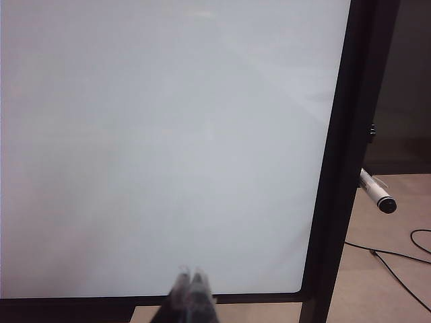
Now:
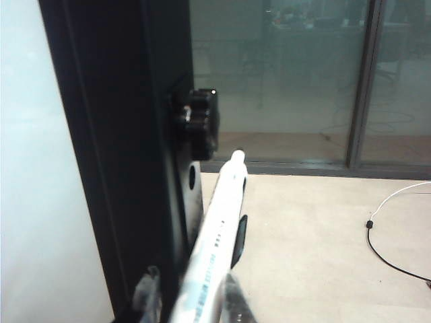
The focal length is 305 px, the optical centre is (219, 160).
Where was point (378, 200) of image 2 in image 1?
hidden
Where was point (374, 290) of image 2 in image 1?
hidden
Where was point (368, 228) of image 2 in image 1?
hidden
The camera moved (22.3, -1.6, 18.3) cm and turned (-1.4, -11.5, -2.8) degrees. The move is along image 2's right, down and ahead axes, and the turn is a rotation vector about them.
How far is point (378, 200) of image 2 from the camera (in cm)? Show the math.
In image 1: hidden, so can't triangulate
Depth by eye ~ 158.4 cm
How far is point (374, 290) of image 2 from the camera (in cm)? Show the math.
In image 1: hidden, so can't triangulate
Depth by eye ~ 108.8 cm
